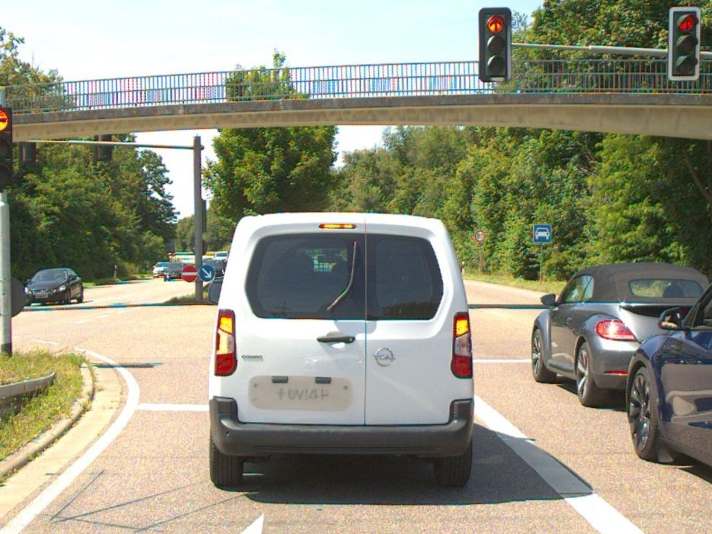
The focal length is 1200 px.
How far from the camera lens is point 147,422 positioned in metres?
11.1

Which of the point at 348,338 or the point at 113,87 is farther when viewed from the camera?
the point at 113,87

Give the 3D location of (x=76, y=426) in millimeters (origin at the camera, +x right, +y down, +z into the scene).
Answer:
(-2549, 1380, 10931)

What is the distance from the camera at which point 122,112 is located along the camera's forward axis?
131 feet

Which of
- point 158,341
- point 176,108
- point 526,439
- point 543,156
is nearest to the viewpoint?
point 526,439

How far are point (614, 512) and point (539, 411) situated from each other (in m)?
4.95

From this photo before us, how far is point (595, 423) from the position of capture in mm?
11427

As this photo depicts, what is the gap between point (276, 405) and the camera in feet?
25.2

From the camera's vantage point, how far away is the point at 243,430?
7.62 metres

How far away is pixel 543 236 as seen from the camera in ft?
188

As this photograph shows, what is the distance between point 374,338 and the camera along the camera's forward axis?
7652 mm

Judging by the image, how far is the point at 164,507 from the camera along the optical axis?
7.42 metres

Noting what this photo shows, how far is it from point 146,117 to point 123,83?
1.27 m

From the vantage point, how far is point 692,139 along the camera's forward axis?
1670 inches

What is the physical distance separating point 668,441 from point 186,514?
3.84 metres

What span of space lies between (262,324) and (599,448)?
3602mm

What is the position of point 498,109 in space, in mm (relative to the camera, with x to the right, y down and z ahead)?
(4441, -4682, 37611)

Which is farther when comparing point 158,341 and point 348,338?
point 158,341

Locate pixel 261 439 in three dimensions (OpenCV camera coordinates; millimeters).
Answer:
(-595, 1036, 7560)

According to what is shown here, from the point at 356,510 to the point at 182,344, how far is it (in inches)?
583

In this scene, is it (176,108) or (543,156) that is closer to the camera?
(176,108)

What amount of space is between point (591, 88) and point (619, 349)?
30043 mm

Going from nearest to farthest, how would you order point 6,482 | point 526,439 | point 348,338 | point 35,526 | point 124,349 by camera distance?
point 35,526, point 348,338, point 6,482, point 526,439, point 124,349
